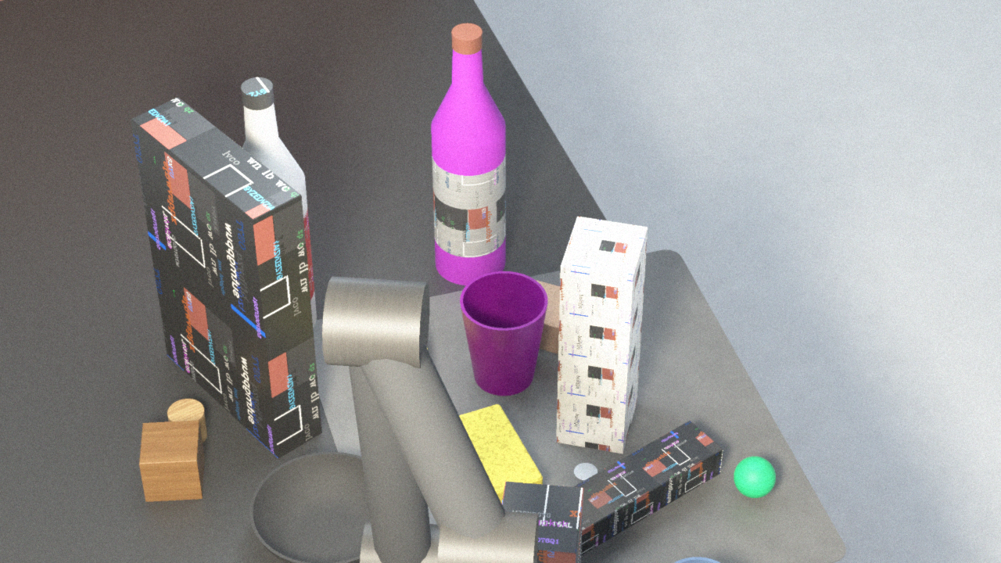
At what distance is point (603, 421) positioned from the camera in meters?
1.935

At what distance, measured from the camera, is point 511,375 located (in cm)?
199.5

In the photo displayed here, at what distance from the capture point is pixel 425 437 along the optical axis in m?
1.361

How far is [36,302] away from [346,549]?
0.493m

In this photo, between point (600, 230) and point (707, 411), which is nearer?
point (600, 230)

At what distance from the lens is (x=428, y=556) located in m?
1.604

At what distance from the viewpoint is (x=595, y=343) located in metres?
1.870

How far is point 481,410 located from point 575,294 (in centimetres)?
19.2

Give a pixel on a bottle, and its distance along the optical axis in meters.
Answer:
(468,169), 2.040 meters

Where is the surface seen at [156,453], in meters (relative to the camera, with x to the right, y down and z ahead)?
(-0.324, 0.162, 1.889)

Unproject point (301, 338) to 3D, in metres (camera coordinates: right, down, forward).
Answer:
(-0.187, 0.054, 1.884)

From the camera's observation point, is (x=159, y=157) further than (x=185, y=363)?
No

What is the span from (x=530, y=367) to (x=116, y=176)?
1.913 ft

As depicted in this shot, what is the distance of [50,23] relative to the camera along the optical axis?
2514 millimetres

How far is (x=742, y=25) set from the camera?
3.619 m

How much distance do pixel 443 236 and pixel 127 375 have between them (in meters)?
0.357

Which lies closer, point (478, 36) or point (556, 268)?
point (478, 36)

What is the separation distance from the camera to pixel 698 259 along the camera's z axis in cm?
313.9
